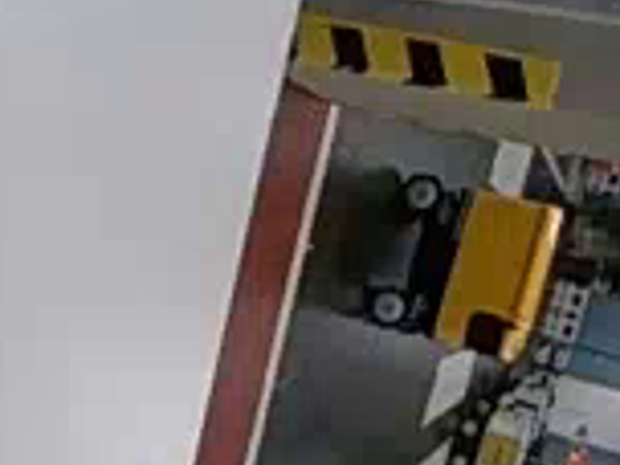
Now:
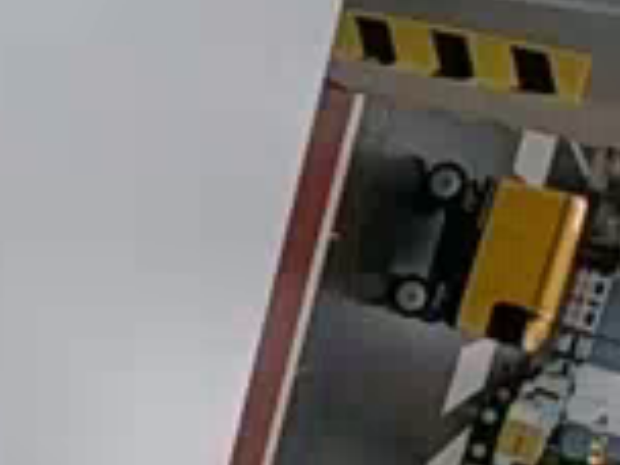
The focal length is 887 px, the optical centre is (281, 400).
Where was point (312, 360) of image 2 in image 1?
[290, 373]
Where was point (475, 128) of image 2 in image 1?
[450, 139]
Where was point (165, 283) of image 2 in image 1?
[118, 270]
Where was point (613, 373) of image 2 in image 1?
[592, 384]
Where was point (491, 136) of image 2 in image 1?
[466, 148]
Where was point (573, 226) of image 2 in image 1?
[548, 236]
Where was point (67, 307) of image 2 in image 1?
[8, 291]
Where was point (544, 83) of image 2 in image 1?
[517, 90]
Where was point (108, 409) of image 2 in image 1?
[57, 403]
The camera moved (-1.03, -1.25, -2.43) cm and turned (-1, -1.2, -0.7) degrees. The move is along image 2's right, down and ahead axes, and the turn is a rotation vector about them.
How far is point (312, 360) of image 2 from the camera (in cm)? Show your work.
Match in image 1: (290, 373)
Lens distortion: small
With the camera's turn undone = (290, 373) rotated by (1, 1.2, 0.7) degrees = (309, 358)
Parallax in x = 309 - 312 = -3 px, too small to triangulate
Depth ≈ 344.8 cm
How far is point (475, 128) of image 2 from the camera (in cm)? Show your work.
Match in image 1: (450, 139)
Lens distortion: small
With the camera's turn undone = (450, 139) rotated by (1, 1.2, 0.7) degrees = (474, 123)
Parallax in y = 123 - 128 = -5 px, too small to triangulate
Depth ≈ 476.9 cm
